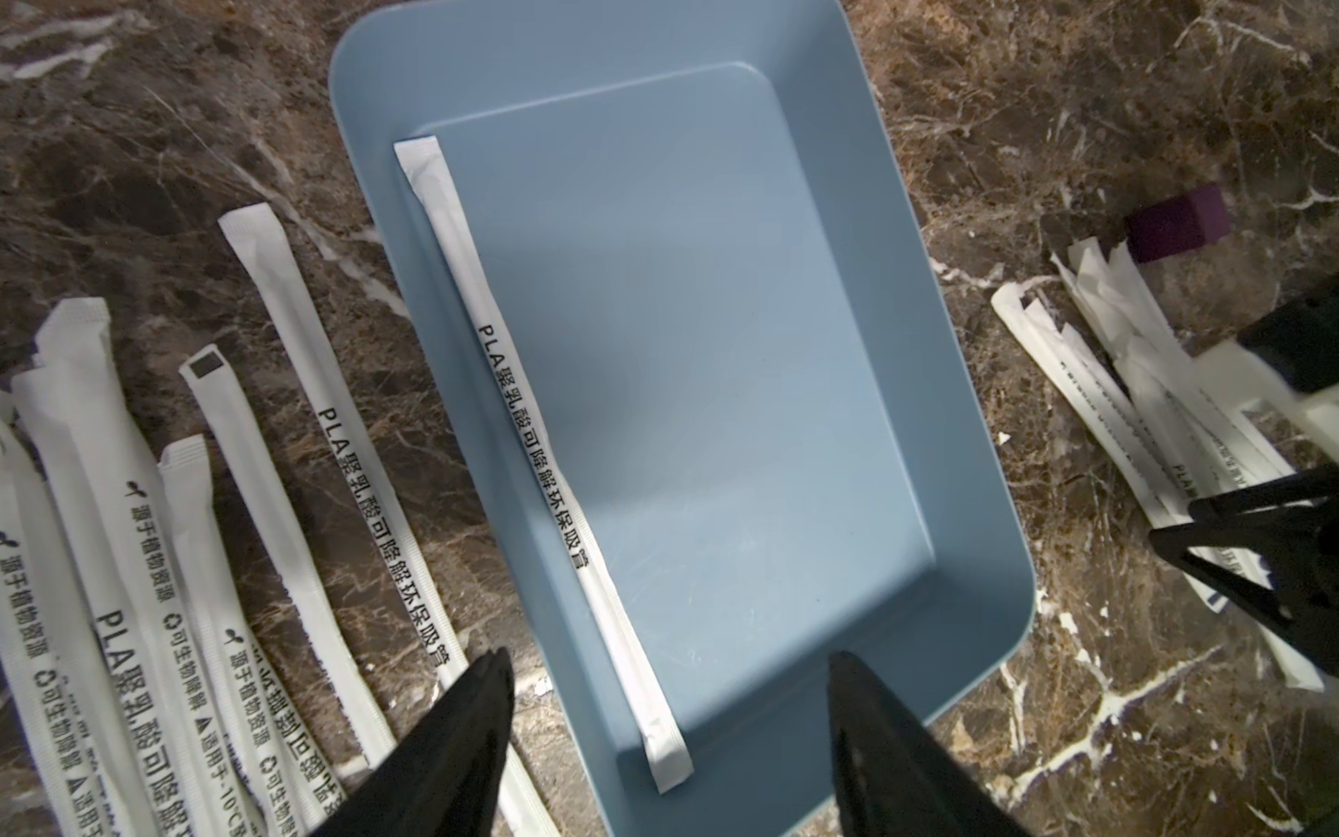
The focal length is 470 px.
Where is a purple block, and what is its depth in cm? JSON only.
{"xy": [1188, 222], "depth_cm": 26.3}
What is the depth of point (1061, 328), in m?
0.265
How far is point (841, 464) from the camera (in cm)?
21.3
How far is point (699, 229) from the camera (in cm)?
20.1
